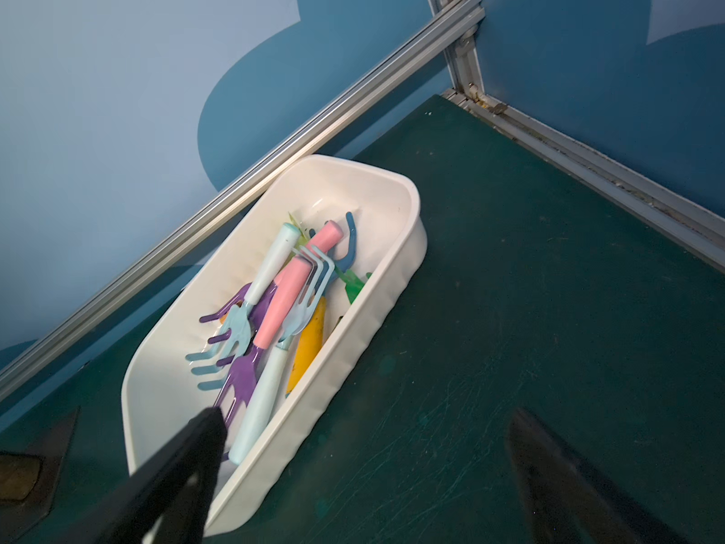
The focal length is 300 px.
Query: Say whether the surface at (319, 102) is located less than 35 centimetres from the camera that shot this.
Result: No.
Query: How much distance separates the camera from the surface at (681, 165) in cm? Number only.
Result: 25.3
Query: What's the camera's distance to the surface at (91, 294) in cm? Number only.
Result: 51.6
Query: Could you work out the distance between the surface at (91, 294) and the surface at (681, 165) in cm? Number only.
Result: 78.5
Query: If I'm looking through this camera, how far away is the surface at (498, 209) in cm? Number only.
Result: 32.3
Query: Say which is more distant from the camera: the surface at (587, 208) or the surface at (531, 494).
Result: surface at (587, 208)
